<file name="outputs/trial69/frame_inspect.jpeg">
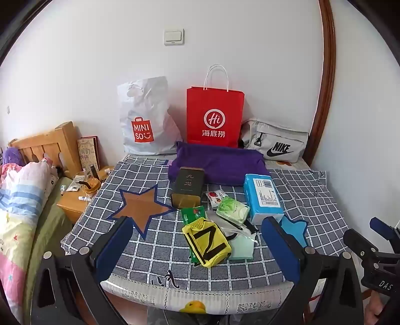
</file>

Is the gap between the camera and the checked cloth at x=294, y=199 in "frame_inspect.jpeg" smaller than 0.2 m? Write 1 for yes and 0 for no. 0
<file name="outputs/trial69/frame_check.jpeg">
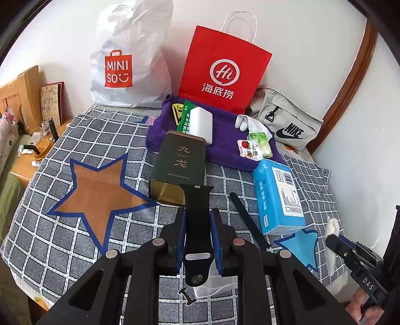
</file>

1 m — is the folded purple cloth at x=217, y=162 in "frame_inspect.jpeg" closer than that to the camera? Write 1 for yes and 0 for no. 1
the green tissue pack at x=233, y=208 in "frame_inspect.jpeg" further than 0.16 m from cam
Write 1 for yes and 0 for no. 1
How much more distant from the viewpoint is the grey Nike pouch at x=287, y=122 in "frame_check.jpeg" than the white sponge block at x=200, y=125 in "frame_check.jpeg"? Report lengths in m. 0.132 m.
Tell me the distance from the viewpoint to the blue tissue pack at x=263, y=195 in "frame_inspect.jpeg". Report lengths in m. 0.398 m.
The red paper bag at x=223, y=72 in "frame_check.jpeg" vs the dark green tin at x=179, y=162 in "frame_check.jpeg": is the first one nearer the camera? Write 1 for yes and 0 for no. 0
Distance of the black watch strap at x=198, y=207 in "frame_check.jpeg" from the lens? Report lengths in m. 0.120 m.
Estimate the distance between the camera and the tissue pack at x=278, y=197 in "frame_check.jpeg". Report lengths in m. 0.258 m.
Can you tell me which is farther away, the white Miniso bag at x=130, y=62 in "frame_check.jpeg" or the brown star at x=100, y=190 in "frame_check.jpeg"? The white Miniso bag.
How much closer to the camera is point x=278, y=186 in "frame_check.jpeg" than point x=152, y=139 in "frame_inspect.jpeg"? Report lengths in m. 0.287 m.
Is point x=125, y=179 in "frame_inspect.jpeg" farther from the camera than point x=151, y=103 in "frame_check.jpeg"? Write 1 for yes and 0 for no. 1
